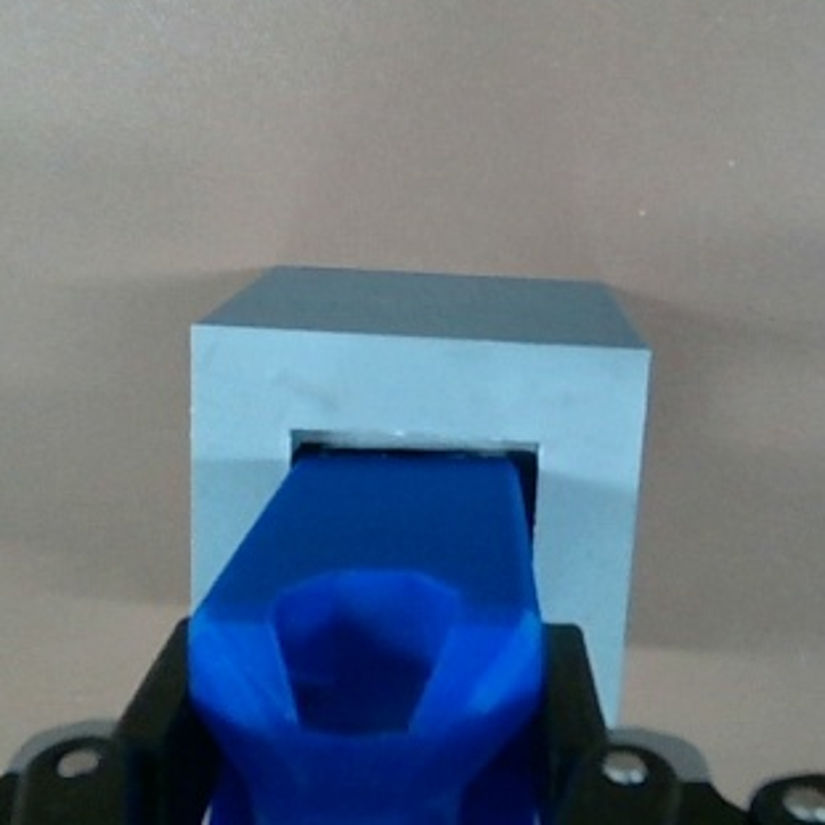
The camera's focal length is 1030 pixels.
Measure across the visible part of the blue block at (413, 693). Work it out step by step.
Actual size ≈ 4.3 cm
Endpoints: (192, 693), (539, 693)
Apparent size = 539 - 192 = 347 px
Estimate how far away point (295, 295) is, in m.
0.234
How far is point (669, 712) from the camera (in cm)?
29.7
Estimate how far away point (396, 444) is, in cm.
20.4
